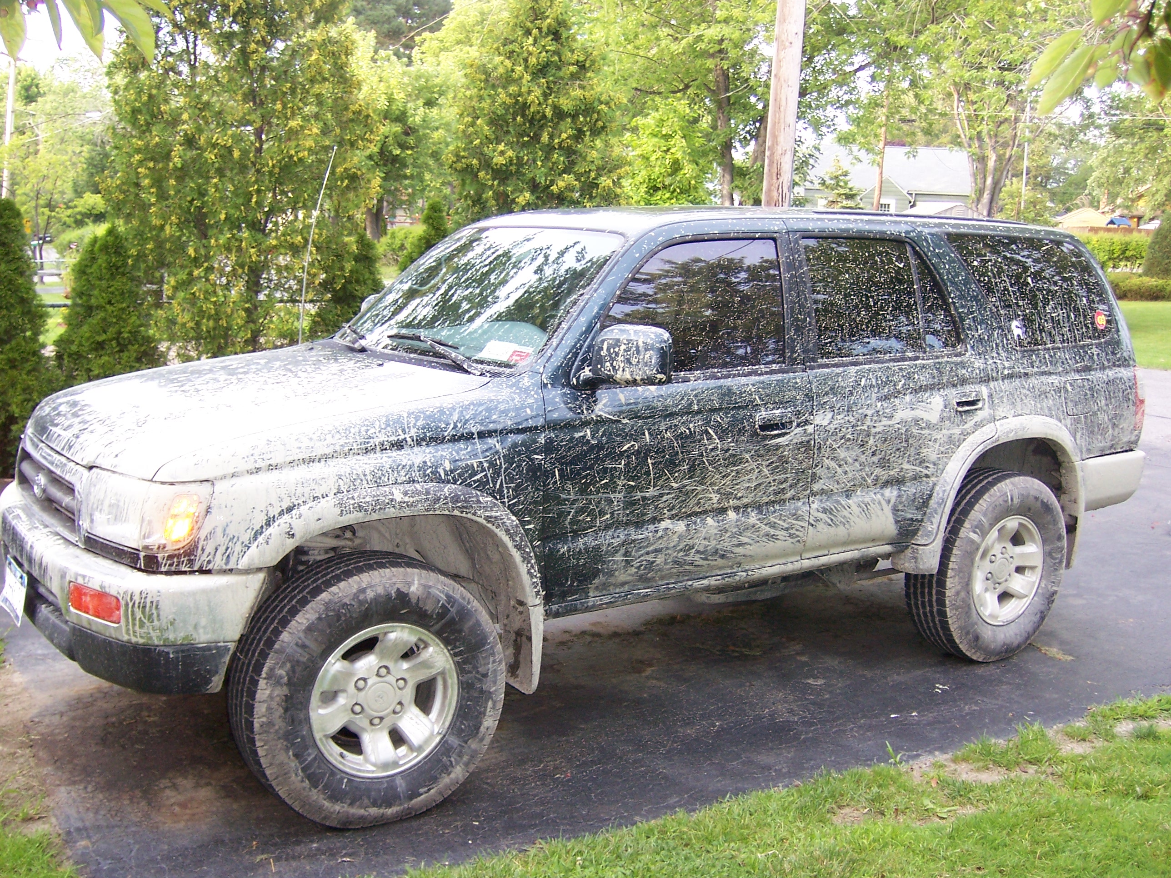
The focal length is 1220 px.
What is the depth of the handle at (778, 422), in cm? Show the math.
Endpoints: (756, 424), (795, 419)
Physical size ≈ 13.2 cm
Apparent size = √((795 − 756)² + (424 − 419)²) = 39 px
Depth = focal length × physical size / apparent size = 1220 × 13.2 / 39 = 412.9 cm
